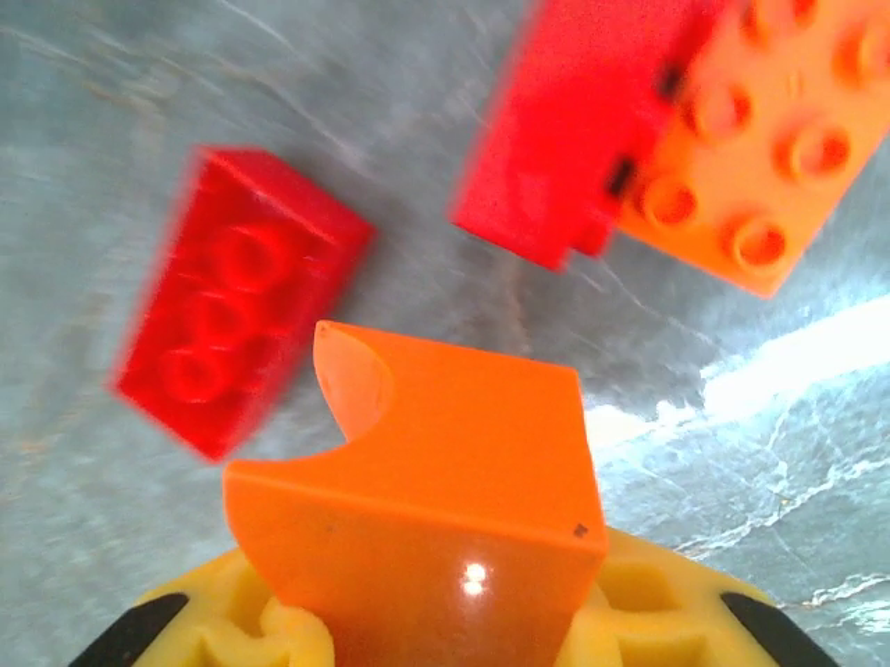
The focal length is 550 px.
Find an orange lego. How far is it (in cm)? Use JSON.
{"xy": [783, 117], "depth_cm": 8.7}
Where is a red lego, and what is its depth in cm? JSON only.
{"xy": [264, 256], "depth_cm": 10.7}
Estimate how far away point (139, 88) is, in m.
0.12
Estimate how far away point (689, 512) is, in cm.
12.3
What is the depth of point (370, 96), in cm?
11.3
